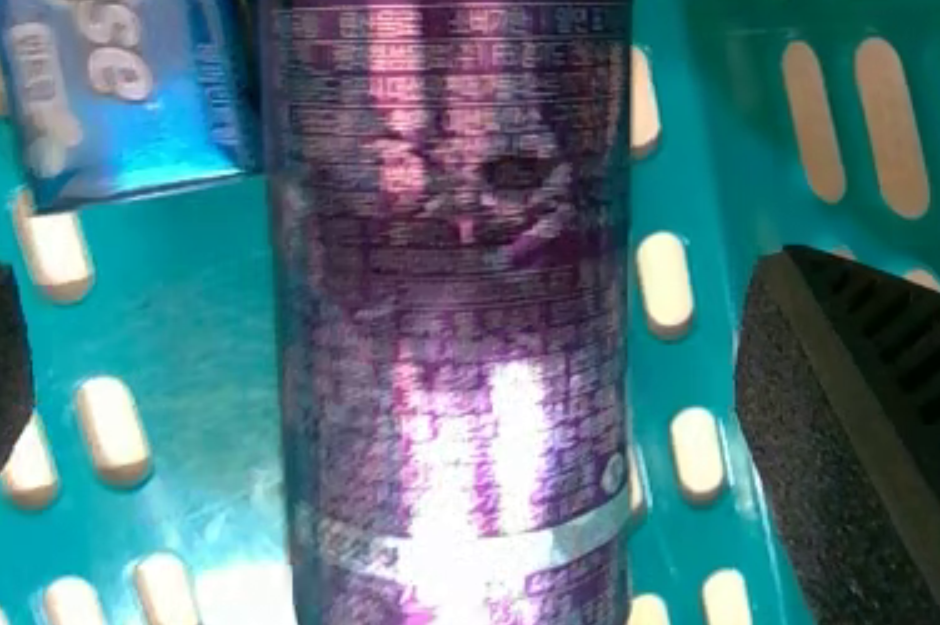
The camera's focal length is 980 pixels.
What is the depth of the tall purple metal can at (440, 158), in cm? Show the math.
Actual size ≈ 4.8 cm
Edge pixels: (266, 159), (626, 157)
Apparent size = √((626 − 266)² + (159 − 157)²) = 360 px
Distance from the camera = focal length × actual size ÷ apparent size = 980 × 4.8 ÷ 360 = 13.1 cm
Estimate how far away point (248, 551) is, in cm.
18.9
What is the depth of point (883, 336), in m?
0.098
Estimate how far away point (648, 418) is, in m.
0.193
